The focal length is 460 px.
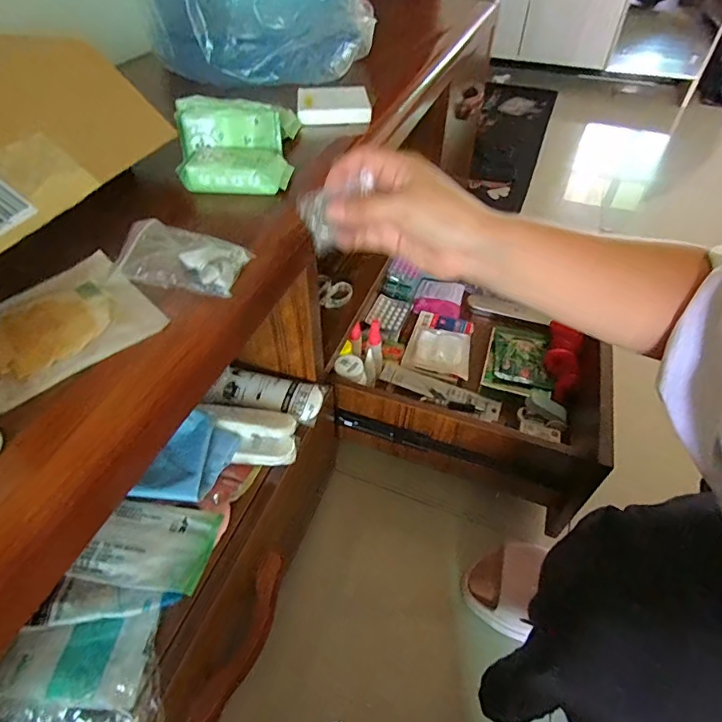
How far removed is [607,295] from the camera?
0.33m

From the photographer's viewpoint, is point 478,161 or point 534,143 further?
point 534,143

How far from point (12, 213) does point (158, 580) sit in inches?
10.66

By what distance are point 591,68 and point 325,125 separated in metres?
2.33

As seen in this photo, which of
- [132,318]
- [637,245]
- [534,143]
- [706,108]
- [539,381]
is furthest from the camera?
[706,108]

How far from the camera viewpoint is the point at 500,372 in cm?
69.7

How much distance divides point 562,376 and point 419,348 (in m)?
0.22

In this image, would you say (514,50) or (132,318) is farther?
(514,50)

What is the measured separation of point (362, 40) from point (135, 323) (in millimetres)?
498

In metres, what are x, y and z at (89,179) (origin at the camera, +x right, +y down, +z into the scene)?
(-0.176, -0.117, 0.297)

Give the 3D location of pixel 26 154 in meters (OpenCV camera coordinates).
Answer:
(-0.201, -0.124, 0.276)

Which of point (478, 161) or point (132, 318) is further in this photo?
point (478, 161)

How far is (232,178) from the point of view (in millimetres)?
364

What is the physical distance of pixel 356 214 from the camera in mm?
323

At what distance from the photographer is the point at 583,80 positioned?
7.345ft

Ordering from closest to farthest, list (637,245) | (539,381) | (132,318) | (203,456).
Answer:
(132,318) → (637,245) → (203,456) → (539,381)

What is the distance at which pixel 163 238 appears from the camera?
29.1cm

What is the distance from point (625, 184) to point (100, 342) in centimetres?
267.5

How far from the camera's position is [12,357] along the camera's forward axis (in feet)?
0.79

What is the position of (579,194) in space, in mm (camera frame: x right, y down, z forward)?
(1153, -881, 2428)

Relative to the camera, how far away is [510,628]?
1.781ft

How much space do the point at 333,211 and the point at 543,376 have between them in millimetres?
487

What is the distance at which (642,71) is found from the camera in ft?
6.79
